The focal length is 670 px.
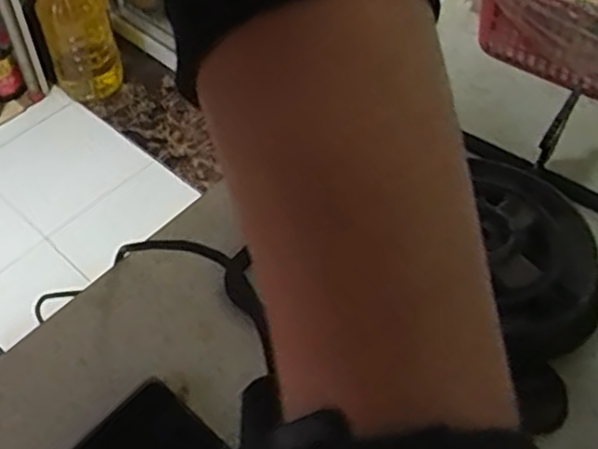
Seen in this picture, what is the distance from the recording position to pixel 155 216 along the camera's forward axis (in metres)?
1.382

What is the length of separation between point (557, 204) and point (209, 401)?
0.220 meters

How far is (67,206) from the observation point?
1422mm

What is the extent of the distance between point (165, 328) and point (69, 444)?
3.08 inches

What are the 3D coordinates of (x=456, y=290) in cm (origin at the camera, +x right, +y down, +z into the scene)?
(3.8, 1.6, 16.7)

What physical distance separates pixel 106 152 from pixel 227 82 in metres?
1.394

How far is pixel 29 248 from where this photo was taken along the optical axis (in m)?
1.354

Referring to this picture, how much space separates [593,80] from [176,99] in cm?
120.1

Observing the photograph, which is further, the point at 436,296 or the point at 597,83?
the point at 597,83

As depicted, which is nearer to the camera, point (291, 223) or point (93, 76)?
point (291, 223)

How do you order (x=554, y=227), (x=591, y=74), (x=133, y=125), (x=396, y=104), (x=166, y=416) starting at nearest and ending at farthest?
(x=396, y=104) < (x=166, y=416) < (x=554, y=227) < (x=591, y=74) < (x=133, y=125)

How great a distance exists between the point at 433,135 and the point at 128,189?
1.336m

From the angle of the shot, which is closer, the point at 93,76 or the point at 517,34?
the point at 517,34

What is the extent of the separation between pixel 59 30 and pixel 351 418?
4.930ft

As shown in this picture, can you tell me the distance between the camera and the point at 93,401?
357 millimetres

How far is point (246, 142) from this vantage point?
0.185 meters

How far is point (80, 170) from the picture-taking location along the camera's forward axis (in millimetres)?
1485

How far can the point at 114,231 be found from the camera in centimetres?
137.5

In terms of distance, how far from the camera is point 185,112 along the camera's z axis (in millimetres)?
1543

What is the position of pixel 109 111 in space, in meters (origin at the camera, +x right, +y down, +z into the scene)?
(-0.462, -0.275, 1.582)

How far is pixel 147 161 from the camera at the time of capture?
148.8 centimetres

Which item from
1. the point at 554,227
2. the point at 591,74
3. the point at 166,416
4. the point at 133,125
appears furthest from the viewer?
the point at 133,125

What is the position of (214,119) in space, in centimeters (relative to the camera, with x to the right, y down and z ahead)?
(-2.6, -3.2, 19.8)
